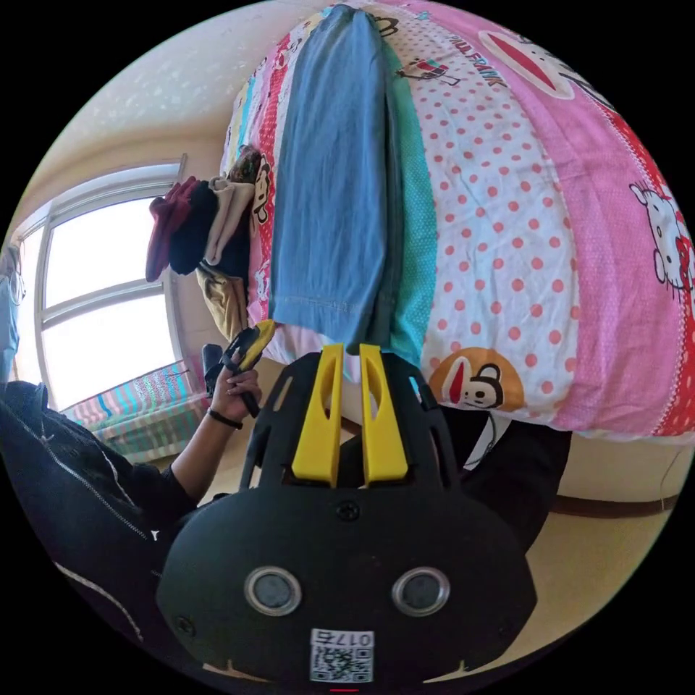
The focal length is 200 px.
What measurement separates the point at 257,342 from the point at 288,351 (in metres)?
0.058

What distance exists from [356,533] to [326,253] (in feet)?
0.728

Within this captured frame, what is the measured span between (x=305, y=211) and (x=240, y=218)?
1.006 ft

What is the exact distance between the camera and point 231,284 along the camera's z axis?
435 mm

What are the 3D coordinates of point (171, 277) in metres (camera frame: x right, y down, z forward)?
(-0.983, -0.437, 0.834)

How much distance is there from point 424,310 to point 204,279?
54.4 cm

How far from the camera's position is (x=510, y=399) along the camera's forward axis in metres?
0.095

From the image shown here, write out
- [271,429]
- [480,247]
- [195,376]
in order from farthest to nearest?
1. [195,376]
2. [480,247]
3. [271,429]

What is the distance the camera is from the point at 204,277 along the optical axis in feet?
1.427

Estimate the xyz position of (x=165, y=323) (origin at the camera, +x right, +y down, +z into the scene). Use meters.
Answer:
(-1.119, -0.199, 0.942)

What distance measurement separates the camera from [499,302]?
9.8 cm

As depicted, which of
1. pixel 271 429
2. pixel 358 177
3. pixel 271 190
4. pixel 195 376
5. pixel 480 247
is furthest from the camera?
pixel 195 376

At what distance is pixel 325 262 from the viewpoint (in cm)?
20.2

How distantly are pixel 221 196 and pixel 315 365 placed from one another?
19.56 inches

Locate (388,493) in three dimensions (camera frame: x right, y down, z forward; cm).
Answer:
(1.2, 3.8, 4.8)

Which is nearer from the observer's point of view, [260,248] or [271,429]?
[271,429]

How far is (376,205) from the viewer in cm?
14.2

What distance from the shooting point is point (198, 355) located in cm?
100.2

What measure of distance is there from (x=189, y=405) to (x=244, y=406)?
33.94 inches

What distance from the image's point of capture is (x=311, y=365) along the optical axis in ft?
0.331

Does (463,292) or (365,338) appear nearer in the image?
(463,292)

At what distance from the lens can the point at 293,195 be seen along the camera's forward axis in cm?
22.8
